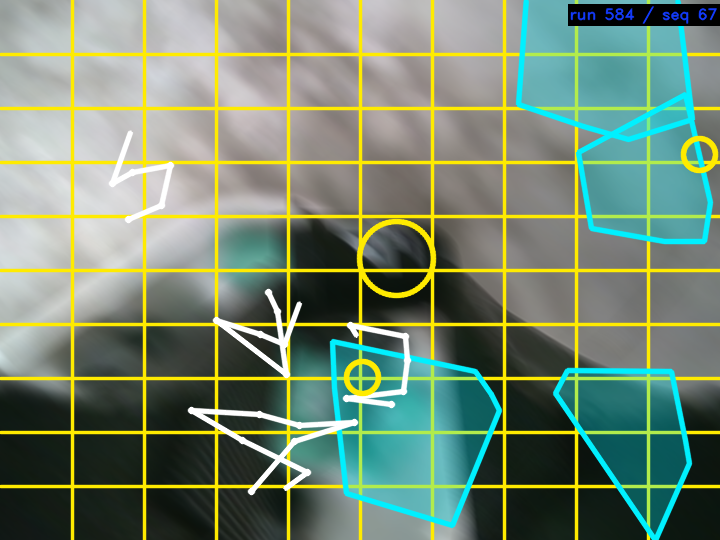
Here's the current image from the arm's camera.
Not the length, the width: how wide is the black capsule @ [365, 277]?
0.028 m
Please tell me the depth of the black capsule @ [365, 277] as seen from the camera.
0.141 m
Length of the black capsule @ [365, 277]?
0.047 m
